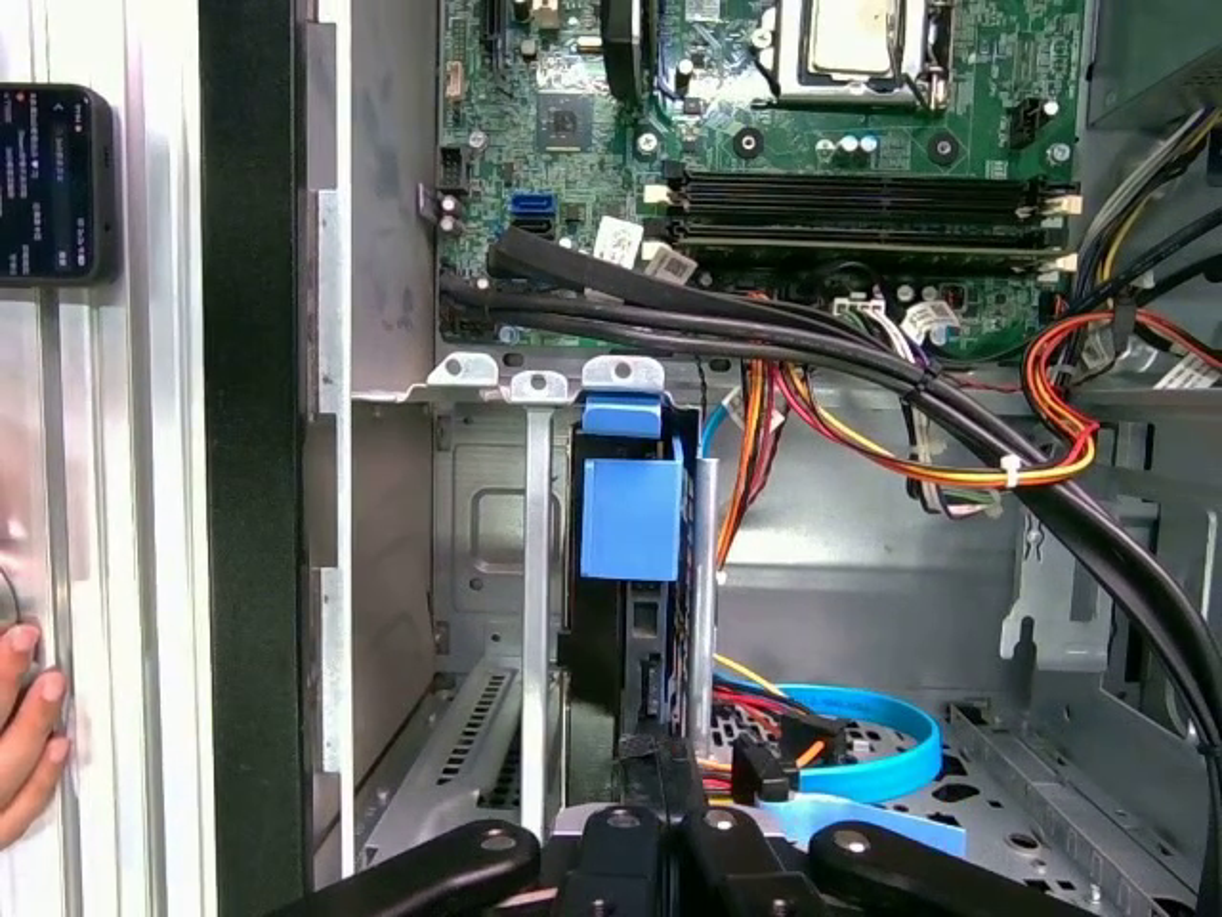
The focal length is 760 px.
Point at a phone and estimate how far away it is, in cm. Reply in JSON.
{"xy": [48, 182], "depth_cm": 30.4}
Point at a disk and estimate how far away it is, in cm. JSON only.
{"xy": [642, 640], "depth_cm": 17.0}
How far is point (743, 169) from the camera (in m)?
0.291
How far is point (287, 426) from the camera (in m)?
0.147
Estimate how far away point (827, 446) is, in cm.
31.8
